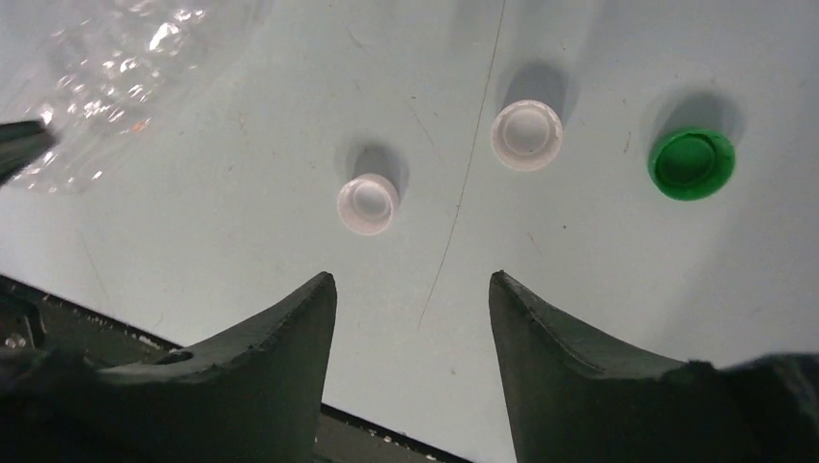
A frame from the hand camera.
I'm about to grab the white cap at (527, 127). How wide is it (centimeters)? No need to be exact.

3 centimeters

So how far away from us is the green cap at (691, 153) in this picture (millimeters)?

176 millimeters

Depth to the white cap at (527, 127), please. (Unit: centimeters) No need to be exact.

19 centimeters

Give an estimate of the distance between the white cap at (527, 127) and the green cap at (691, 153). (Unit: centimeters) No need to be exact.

7 centimeters

